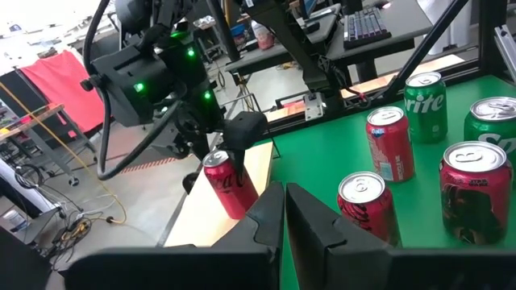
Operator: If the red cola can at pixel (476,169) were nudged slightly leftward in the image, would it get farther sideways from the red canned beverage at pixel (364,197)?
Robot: no
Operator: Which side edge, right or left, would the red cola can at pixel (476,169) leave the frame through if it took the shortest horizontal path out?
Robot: right
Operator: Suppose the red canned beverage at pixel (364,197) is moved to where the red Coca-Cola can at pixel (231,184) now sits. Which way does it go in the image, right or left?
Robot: left
